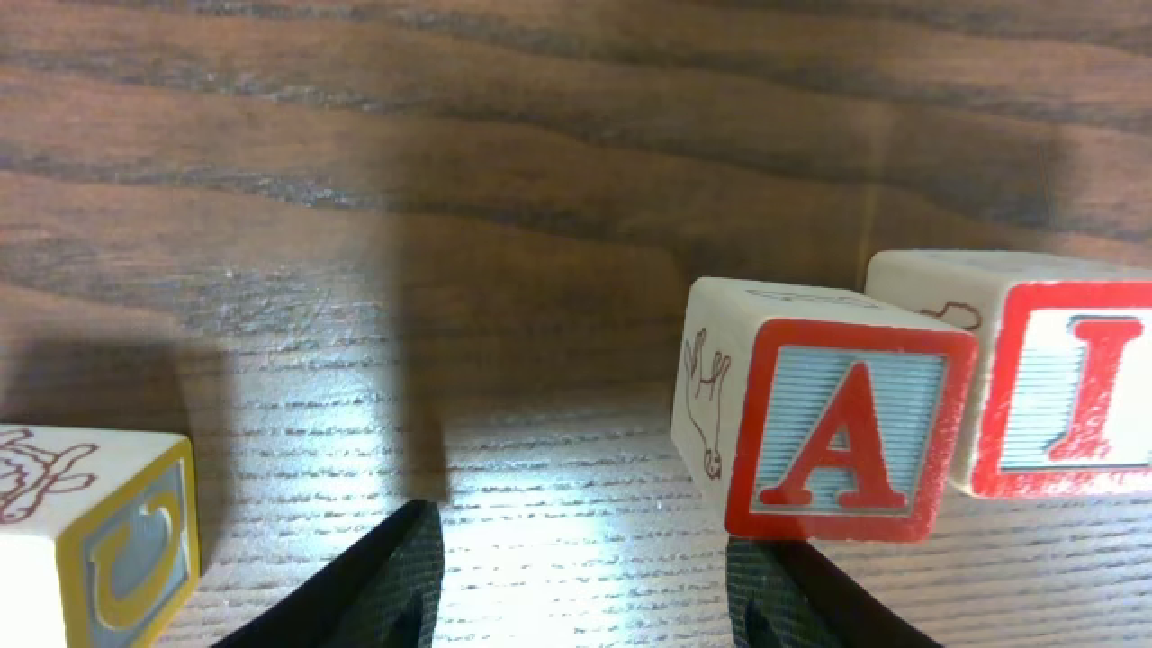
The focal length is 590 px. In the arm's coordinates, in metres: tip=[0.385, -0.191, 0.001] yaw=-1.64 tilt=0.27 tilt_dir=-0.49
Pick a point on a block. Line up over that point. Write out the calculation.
Block: at (821, 377)
Where the gripper would land: (567, 498)
Offset right in the picture ≈ 0.028 m
Offset up in the picture ≈ 0.032 m
Picture right, in the arm's axes = (cos(yaw), sin(yaw)) = (cos(-1.64), sin(-1.64)) = (-0.069, -0.998)
Picture up, in the arm's axes = (-sin(yaw), cos(yaw)) = (0.998, -0.069)
Move = offset right · picture right + offset up · picture up = 0.028 · (-0.069, -0.998) + 0.032 · (0.998, -0.069) = (0.030, -0.030) m
Target = tip + move = (0.385, -0.191) + (0.030, -0.030) = (0.415, -0.221) m
Distance to move = √(0.030² + (-0.030)²) = 0.042 m
Lined up before the move (within 0.02 m)? 0.042 ≥ 0.02, so no
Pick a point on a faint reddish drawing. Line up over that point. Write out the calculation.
Faint reddish drawing: at (33, 467)
Where the gripper would land: (567, 498)
Offset right in the picture ≈ -0.078 m
Offset up in the picture ≈ 0.014 m
Picture right, in the arm's axes = (cos(yaw), sin(yaw)) = (cos(-1.64), sin(-1.64)) = (-0.069, -0.998)
Picture up, in the arm's axes = (-sin(yaw), cos(yaw)) = (0.998, -0.069)
Move = offset right · picture right + offset up · picture up = -0.078 · (-0.069, -0.998) + 0.014 · (0.998, -0.069) = (0.019, 0.077) m
Target = tip + move = (0.385, -0.191) + (0.019, 0.077) = (0.404, -0.114) m
Distance to move = √(0.019² + 0.077²) = 0.079 m
Lined up before the move (within 0.02 m)? 0.079 ≥ 0.02, so no
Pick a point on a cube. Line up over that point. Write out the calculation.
Cube: at (1053, 308)
Where the gripper would land: (567, 498)
Offset right in the picture ≈ 0.057 m
Offset up in the picture ≈ 0.040 m
Picture right, in the arm's axes = (cos(yaw), sin(yaw)) = (cos(-1.64), sin(-1.64)) = (-0.069, -0.998)
Picture up, in the arm's axes = (-sin(yaw), cos(yaw)) = (0.998, -0.069)
Move = offset right · picture right + offset up · picture up = 0.057 · (-0.069, -0.998) + 0.040 · (0.998, -0.069) = (0.036, -0.060) m
Target = tip + move = (0.385, -0.191) + (0.036, -0.060) = (0.421, -0.251) m
Distance to move = √(0.036² + (-0.060)²) = 0.070 m
Lined up before the move (within 0.02 m)? 0.070 ≥ 0.02, so no
